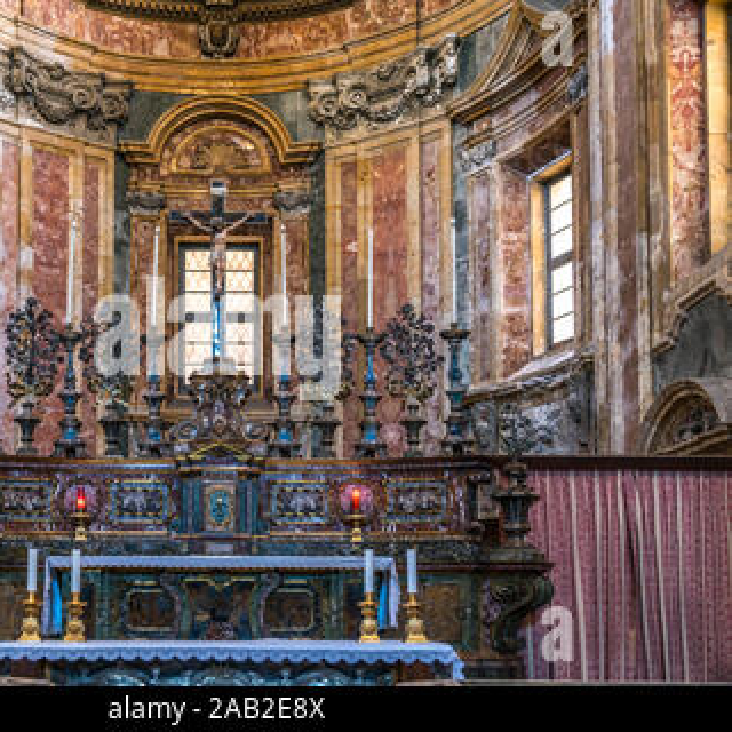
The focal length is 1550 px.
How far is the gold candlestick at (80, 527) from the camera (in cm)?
1099.2
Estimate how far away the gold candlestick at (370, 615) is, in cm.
909.8
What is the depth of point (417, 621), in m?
9.055
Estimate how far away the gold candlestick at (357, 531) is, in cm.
1113.3
